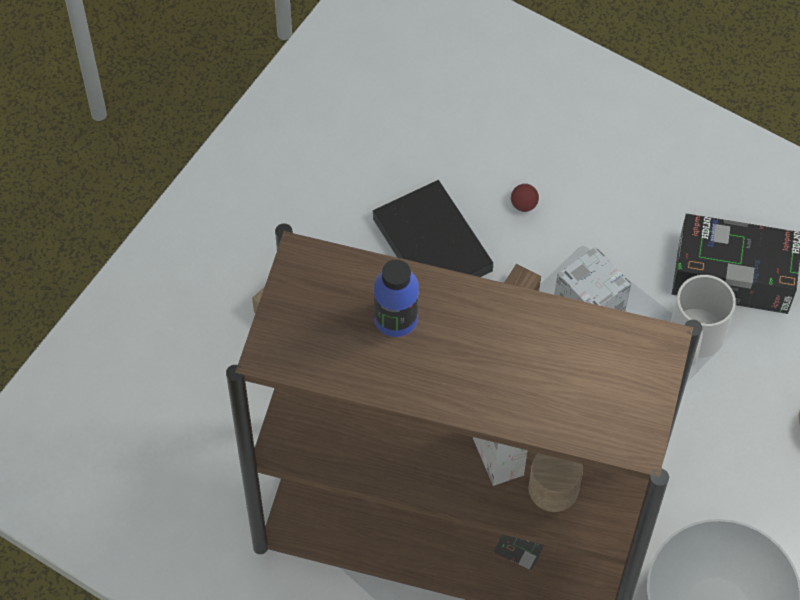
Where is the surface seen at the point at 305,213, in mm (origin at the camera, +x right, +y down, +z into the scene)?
(-133, -121, 2828)

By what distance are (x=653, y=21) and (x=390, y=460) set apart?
65.31 inches

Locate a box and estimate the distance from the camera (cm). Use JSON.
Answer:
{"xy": [741, 260], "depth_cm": 271.7}

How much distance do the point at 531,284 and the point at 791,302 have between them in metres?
0.352

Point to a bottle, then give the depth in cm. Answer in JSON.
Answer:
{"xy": [396, 299], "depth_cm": 210.4}

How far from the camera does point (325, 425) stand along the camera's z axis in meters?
2.386

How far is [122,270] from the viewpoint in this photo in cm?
278.2

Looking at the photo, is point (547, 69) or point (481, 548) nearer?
point (481, 548)

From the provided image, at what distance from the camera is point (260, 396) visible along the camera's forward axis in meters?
2.690

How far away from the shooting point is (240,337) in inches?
107.59

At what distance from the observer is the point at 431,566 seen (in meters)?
2.560

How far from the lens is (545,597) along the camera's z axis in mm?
2541

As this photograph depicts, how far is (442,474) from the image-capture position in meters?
2.357

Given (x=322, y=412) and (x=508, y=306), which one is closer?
(x=508, y=306)

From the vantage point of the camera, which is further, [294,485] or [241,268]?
[241,268]

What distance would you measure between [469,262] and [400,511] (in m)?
0.376

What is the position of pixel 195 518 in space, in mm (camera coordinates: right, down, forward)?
(-264, 283, 2606)

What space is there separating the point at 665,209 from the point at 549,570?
1.890ft

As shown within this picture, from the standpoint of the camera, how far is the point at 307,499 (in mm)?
2603
